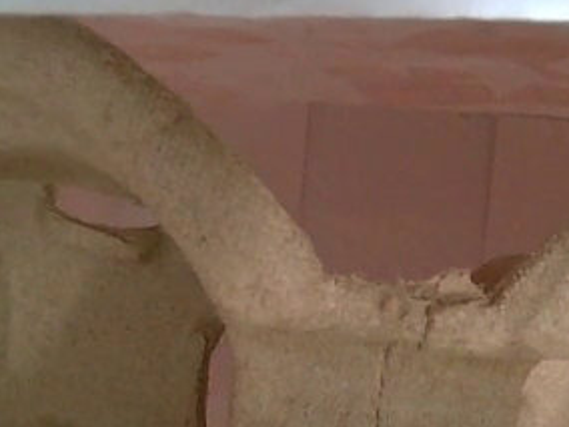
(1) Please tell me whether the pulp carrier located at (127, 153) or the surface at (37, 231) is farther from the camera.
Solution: The surface at (37, 231).
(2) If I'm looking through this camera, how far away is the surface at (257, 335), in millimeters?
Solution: Around 67 millimeters.
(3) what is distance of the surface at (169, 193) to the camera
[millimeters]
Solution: Around 64 millimeters.
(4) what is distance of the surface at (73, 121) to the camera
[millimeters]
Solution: Around 68 millimeters.
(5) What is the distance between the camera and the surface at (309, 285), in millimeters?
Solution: Around 63 millimeters.
